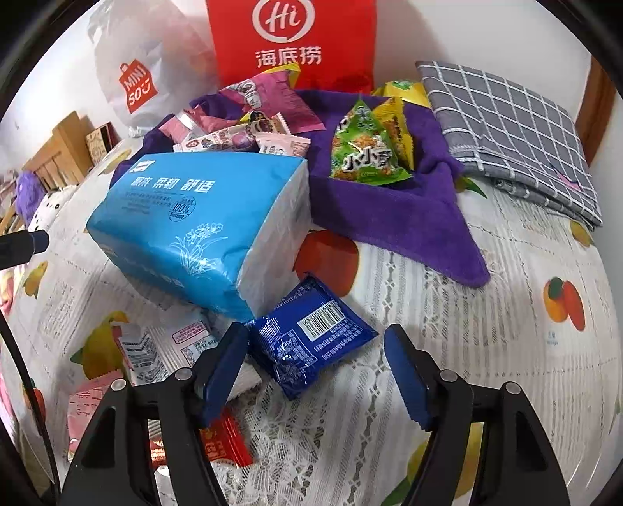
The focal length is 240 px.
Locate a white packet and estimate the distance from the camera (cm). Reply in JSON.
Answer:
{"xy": [163, 346], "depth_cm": 10.1}

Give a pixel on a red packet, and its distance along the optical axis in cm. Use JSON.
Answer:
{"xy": [222, 443], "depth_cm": 8.7}

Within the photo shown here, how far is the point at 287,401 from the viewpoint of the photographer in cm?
11.0

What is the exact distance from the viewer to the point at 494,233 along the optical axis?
168mm

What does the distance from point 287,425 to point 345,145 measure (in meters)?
0.20

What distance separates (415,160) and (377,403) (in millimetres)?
204

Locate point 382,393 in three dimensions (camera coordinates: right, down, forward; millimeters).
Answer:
(35, 68, 111)

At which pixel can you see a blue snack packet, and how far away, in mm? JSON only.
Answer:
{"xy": [307, 342], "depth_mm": 112}

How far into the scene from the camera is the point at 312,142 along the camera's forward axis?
0.23 meters

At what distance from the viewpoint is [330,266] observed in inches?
6.09

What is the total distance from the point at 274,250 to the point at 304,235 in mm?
48

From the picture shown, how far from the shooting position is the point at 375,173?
0.18 meters

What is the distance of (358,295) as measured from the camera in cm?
14.3

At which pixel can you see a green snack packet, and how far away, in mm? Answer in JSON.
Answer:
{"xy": [366, 151], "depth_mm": 169}

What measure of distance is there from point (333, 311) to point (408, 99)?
0.974 ft

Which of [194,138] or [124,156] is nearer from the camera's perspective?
[194,138]

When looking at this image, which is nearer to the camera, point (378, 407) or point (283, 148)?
point (378, 407)

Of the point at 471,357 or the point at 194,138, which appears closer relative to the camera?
the point at 471,357

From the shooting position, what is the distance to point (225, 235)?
96 millimetres

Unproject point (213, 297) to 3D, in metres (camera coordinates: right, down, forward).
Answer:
(-0.051, 0.016, 0.111)

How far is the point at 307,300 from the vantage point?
0.12 metres
